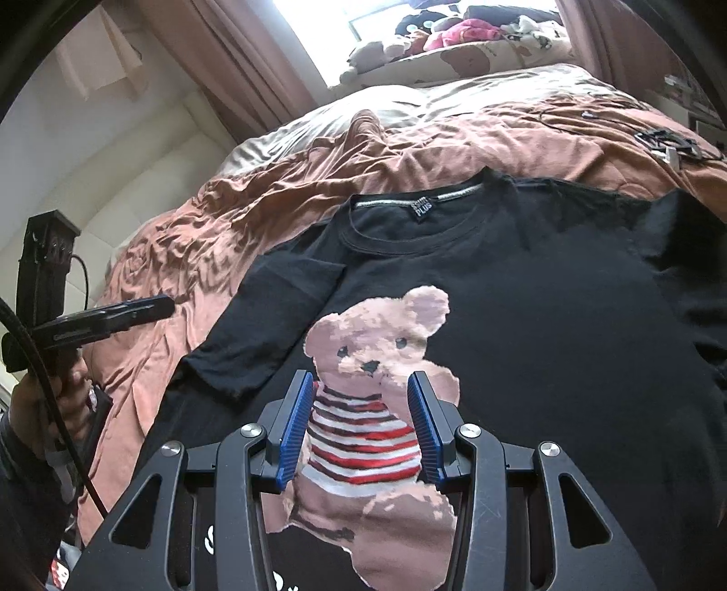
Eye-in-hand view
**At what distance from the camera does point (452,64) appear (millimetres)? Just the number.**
790

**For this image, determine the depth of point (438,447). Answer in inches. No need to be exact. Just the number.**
3

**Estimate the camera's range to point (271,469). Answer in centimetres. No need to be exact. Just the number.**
7

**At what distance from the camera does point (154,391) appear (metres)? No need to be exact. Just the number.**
0.30

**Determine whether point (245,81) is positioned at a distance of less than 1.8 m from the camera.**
Yes

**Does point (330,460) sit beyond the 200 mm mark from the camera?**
No

